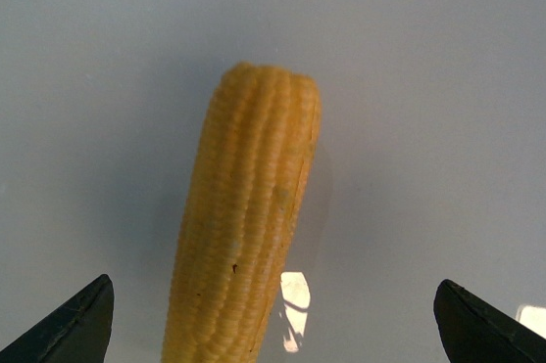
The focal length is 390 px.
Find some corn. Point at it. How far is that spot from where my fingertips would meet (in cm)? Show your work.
Where the fingertips would meet: at (272, 291), depth ~ 10.0 cm
Corn: at (262, 123), depth ~ 15.0 cm
Ahead = object depth - fingertip depth = 15.0 - 10.0 = 5.0 cm
Right of the fingertips ~ 0.0 cm
Down from the fingertips ~ -5.4 cm
Distance = sqrt(ahead**2 + right**2 + down**2) = sqrt(5.0**2 + 0.0**2 + (-5.4)**2) = 7.4 cm
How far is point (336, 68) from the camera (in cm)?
20.4
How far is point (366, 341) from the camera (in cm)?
20.7
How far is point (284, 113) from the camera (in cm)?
15.2
